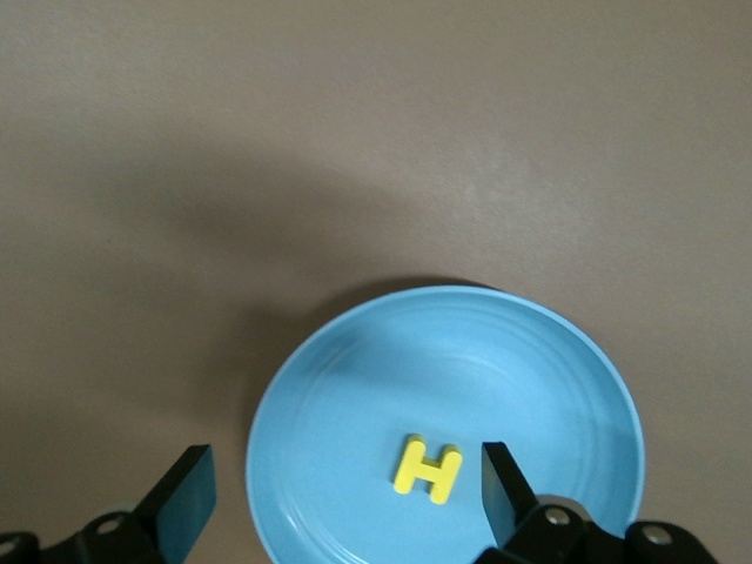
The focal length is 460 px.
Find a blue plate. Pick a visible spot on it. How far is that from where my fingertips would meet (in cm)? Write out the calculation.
Where the fingertips would meet: at (348, 449), depth ≈ 16.4 cm
Blue plate: at (463, 367), depth ≈ 23.5 cm
Ahead = object depth − fingertip depth = 23.5 − 16.4 = 7.1 cm
Right of the fingertips ≈ 5.5 cm
Down from the fingertips ≈ -1.7 cm
Total distance = √(ahead² + right² + down²) = √(7.1² + 5.5² + (-1.7)²) = 9.1 cm
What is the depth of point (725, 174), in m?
0.224
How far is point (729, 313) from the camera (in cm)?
23.6
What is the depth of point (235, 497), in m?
0.252
